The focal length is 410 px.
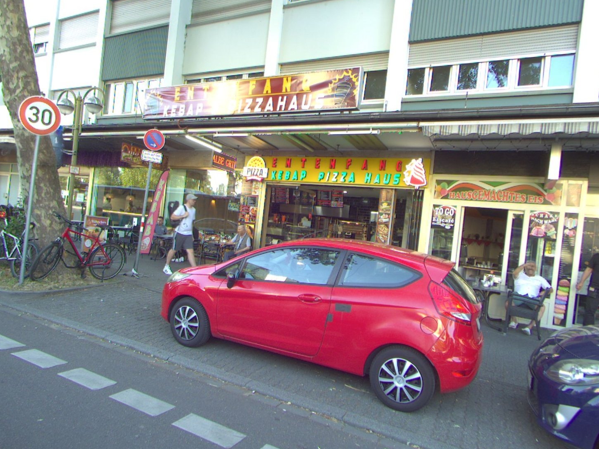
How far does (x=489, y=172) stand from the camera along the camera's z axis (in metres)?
8.86

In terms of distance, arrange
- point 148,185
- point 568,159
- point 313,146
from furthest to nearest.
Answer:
point 148,185 > point 313,146 > point 568,159

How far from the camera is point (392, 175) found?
9.70 meters

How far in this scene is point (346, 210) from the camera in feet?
50.9

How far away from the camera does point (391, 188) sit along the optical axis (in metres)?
9.75

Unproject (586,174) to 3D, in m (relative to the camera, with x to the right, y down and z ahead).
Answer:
(5.43, -0.92, 8.14)

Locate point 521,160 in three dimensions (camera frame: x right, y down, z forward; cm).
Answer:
(449, -125, 862)

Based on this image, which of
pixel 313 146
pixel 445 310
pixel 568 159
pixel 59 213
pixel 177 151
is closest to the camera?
pixel 445 310

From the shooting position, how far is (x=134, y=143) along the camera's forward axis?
1161 cm

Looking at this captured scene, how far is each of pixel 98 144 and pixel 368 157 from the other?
9.13m

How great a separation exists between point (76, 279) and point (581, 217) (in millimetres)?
9543

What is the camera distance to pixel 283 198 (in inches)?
581

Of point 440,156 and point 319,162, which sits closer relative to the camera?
point 440,156

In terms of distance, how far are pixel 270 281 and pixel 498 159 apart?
6.55m

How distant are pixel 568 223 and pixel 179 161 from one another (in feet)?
33.6

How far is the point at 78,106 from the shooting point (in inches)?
391

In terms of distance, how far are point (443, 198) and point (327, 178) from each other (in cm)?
277

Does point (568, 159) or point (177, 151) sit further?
point (177, 151)

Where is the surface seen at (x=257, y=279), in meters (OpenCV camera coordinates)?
(-0.50, 0.61, 4.70)

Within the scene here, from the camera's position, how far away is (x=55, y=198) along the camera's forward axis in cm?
690

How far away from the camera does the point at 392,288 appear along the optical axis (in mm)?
3951

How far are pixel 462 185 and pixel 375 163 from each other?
2.01m

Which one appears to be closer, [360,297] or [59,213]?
[360,297]
